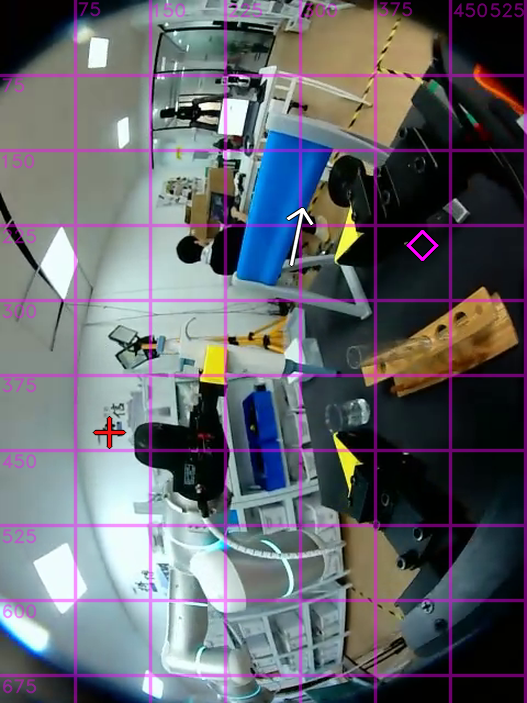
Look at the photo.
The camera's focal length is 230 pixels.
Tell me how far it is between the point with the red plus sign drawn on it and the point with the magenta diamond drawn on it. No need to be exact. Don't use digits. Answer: Two hundred seventy-one centimetres.
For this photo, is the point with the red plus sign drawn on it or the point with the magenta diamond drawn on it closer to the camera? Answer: The point with the magenta diamond drawn on it.
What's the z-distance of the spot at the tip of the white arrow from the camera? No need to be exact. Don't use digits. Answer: Twenty-five centimetres.
